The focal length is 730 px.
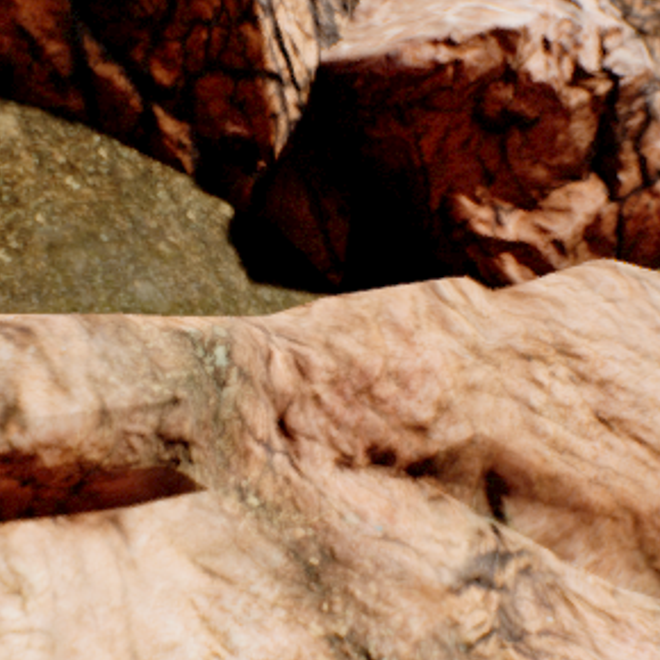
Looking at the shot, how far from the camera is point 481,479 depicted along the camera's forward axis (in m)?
13.4

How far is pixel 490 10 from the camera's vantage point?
51.6 feet

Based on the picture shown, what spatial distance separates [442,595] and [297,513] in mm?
2641

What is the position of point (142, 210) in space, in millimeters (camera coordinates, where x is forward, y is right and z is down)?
(14361, -3797, -2369)

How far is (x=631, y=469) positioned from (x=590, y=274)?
4.72 metres

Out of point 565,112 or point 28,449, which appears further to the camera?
point 565,112

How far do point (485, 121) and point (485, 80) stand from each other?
88 cm

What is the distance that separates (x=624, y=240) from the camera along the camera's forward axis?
1753 centimetres

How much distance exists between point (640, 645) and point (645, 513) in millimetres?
2505

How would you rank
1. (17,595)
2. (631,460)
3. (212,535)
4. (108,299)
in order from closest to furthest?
1. (17,595)
2. (212,535)
3. (108,299)
4. (631,460)

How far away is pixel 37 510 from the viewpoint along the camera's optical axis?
32.4ft

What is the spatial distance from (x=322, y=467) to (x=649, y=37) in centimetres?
1329

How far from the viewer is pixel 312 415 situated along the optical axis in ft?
43.7

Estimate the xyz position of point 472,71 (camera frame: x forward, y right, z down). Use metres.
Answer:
(15.08, 2.82, -5.21)

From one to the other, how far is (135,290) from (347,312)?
4.18 m

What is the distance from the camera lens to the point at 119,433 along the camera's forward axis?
401 inches

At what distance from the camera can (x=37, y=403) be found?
9422 mm

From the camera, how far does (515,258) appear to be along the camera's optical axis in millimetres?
16440

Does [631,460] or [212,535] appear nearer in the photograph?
[212,535]

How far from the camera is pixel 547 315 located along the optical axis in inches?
610

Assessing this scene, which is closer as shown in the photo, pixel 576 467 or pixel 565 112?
pixel 576 467

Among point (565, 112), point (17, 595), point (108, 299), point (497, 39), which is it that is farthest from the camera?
point (565, 112)

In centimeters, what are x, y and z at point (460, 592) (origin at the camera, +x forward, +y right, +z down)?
(1142, 199, 410)
